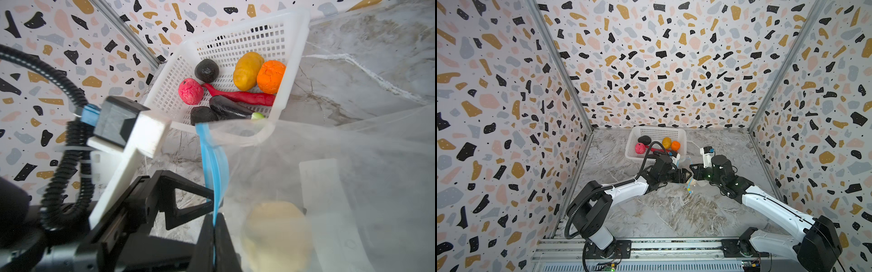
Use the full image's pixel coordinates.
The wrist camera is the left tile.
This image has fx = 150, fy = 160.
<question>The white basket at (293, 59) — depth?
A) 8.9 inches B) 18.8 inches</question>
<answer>A</answer>
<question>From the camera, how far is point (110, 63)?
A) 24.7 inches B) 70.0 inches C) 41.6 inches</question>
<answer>A</answer>
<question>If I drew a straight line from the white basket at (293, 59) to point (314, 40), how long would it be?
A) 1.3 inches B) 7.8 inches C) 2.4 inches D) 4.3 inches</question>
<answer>B</answer>
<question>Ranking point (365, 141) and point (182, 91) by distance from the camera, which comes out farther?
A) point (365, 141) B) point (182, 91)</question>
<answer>B</answer>
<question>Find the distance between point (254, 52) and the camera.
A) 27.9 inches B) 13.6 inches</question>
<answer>B</answer>
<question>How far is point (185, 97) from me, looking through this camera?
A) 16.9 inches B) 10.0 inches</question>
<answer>A</answer>
